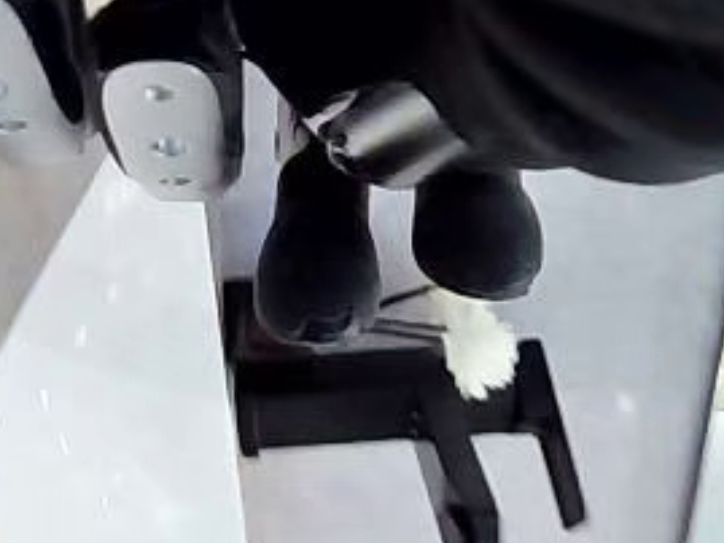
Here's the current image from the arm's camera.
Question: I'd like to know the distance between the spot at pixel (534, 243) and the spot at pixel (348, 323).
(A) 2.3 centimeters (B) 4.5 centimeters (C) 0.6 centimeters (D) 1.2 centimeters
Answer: (A) 2.3 centimeters

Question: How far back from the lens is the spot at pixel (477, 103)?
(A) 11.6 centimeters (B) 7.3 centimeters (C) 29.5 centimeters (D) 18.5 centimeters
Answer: (B) 7.3 centimeters

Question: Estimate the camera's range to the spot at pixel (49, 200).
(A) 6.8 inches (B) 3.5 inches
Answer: (A) 6.8 inches

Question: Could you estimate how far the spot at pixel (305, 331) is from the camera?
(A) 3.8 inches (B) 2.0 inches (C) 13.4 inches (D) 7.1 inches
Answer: (A) 3.8 inches

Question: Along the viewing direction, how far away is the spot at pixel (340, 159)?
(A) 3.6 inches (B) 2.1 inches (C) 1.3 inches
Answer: (A) 3.6 inches

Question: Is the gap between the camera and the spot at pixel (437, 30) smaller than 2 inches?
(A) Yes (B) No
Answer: (B) No

